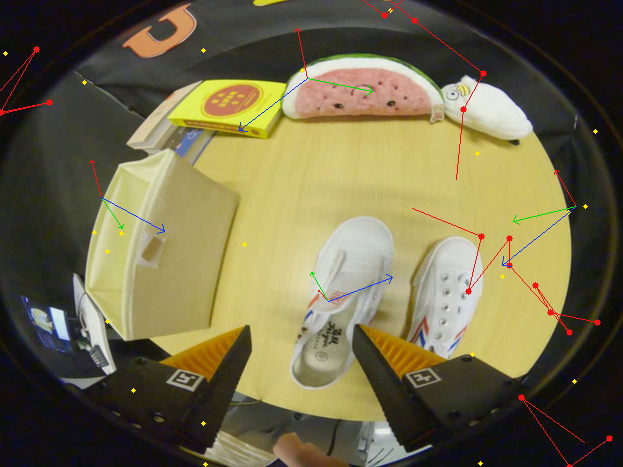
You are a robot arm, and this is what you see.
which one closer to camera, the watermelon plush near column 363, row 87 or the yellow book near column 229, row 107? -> watermelon plush
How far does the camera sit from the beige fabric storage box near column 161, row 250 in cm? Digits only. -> 20.3
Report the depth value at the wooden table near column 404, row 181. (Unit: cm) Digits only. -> 28.0
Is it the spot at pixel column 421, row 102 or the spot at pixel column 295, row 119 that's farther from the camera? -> spot at pixel column 295, row 119
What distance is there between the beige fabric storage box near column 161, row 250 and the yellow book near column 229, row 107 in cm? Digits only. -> 35.1
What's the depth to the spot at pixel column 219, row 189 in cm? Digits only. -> 28.5
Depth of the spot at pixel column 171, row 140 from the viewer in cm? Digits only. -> 37.0
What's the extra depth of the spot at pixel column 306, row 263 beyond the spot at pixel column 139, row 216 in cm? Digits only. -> 10.6
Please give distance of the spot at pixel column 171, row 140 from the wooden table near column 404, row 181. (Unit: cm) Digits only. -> 51.4
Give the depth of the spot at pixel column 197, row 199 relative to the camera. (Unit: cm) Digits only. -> 24.9
